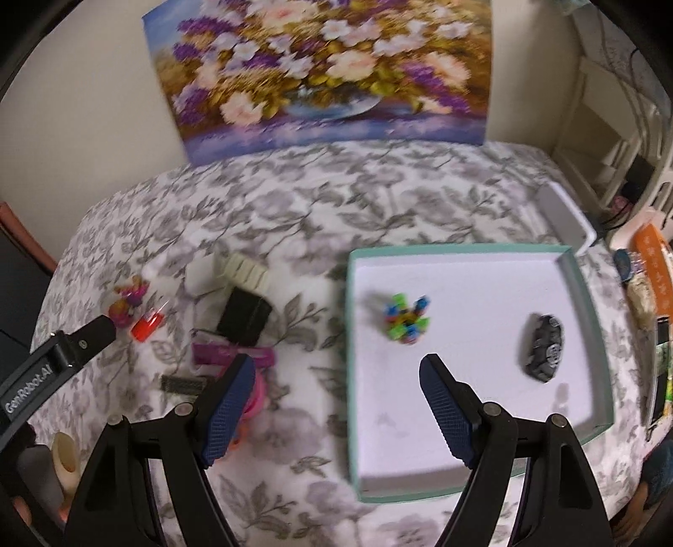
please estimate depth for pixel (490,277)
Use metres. ~0.251m
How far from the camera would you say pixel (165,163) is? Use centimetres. ~46.9cm
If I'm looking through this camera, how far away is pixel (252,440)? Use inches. ~8.0in
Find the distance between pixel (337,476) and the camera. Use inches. ~7.2in
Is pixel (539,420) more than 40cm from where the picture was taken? Nope
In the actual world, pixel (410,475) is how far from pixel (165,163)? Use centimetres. ~72.8cm
